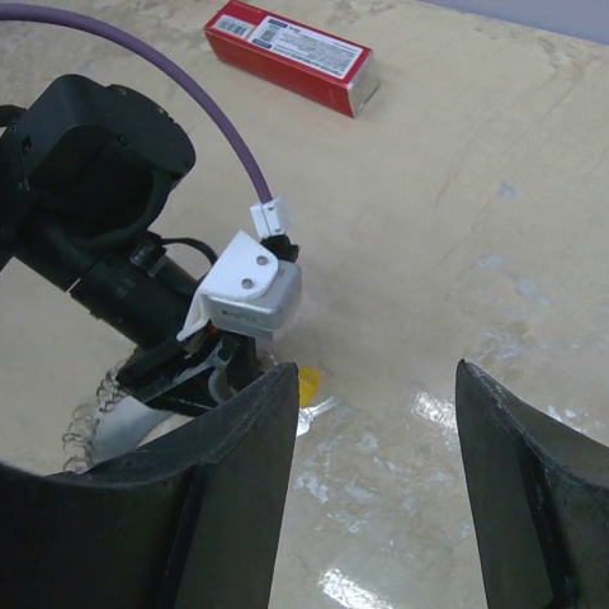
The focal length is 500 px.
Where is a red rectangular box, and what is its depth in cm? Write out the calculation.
Location: (325, 69)
Opposite edges: (279, 85), (304, 26)
Apparent size = sqrt((304 - 279)^2 + (85 - 26)^2) = 64 px
Physical size: about 6.1 cm
Depth = focal length * physical size / apparent size = 500 * 6.1 / 64 = 47.7 cm
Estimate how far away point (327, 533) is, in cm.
37.7
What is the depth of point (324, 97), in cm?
48.7
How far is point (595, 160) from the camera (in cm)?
43.3
